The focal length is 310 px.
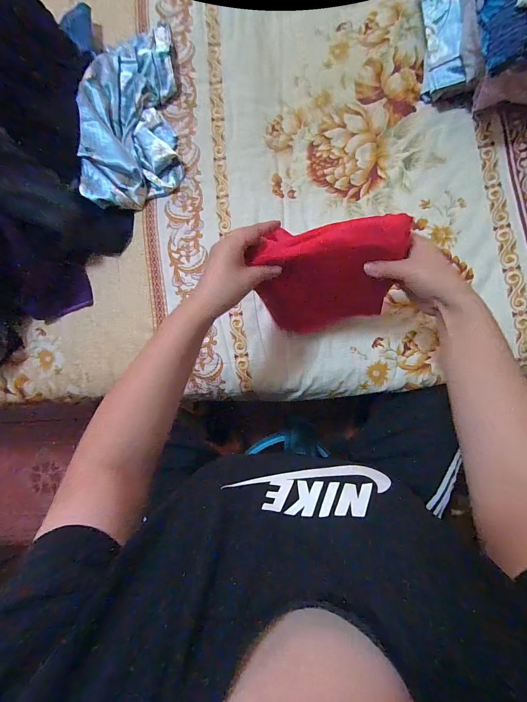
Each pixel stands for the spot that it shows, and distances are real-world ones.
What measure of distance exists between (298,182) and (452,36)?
0.312 m

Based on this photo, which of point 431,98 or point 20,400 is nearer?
point 431,98

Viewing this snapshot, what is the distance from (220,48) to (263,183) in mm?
273

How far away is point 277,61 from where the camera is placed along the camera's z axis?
58.1cm

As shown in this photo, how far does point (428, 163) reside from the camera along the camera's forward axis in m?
0.538

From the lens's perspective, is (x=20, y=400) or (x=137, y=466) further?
(x=20, y=400)

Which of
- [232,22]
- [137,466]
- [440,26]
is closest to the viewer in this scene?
[137,466]

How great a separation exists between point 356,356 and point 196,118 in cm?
54.2

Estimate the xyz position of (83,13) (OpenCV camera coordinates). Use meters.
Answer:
(-0.352, -0.664, 0.603)

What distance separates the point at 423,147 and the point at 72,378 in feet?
2.505

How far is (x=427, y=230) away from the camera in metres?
0.520

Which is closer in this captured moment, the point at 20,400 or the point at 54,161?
the point at 54,161

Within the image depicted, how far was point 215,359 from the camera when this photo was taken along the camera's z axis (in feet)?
1.807

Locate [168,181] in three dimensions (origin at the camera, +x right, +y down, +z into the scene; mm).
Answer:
(-179, -320, 580)

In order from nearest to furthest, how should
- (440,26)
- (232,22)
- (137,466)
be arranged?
(137,466) < (440,26) < (232,22)

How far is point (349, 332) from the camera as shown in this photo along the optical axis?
1.759 feet

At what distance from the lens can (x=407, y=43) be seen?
1.789ft

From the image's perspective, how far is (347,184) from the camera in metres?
0.558

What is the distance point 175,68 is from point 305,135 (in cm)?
28.6

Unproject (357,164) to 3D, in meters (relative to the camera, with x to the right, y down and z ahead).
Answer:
(0.170, -0.339, 0.557)

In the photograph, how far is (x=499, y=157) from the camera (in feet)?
1.699

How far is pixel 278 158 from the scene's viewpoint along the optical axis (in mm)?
584

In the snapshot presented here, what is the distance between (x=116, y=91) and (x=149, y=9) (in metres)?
0.191
